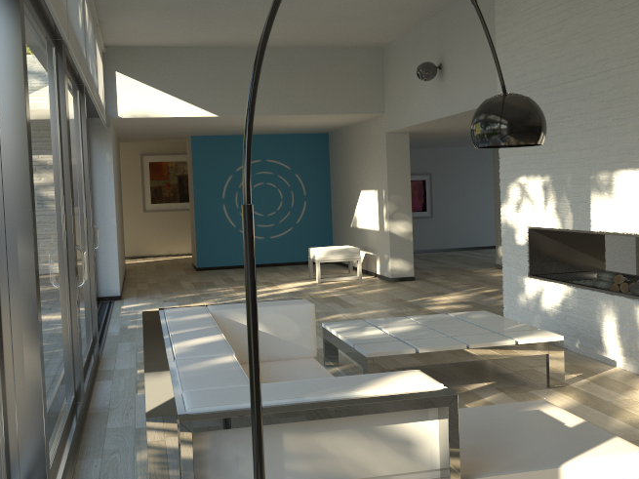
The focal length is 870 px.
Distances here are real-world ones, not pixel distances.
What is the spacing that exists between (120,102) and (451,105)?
13.5ft

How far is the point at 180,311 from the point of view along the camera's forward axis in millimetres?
4369

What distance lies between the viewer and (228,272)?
13.7 m

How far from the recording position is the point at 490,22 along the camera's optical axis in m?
7.73

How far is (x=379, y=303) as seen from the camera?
9233 millimetres

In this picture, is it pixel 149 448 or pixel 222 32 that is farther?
pixel 222 32

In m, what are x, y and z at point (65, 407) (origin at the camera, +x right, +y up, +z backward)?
(-1.26, -0.83, -4.36)

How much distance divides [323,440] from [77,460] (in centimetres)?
211

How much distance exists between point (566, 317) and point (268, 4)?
423cm

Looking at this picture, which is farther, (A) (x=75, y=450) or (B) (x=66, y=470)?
(A) (x=75, y=450)

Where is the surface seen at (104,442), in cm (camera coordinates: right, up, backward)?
(-108, -103, -444)

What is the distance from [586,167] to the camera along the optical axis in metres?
5.86

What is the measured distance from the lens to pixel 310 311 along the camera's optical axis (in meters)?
4.46

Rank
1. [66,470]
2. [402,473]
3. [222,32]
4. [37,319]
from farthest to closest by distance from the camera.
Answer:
1. [222,32]
2. [66,470]
3. [37,319]
4. [402,473]

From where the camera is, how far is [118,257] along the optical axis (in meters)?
10.8

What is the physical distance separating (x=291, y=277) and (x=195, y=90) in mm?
3194

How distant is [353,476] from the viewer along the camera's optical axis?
2.46m

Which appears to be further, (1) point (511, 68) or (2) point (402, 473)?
(1) point (511, 68)

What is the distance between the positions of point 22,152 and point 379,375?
4.74ft

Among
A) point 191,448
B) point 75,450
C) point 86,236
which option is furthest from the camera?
point 86,236

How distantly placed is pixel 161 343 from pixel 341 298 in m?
6.44

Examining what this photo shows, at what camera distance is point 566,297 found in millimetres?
6254

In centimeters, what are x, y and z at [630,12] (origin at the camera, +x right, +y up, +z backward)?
(192, 140, -525)
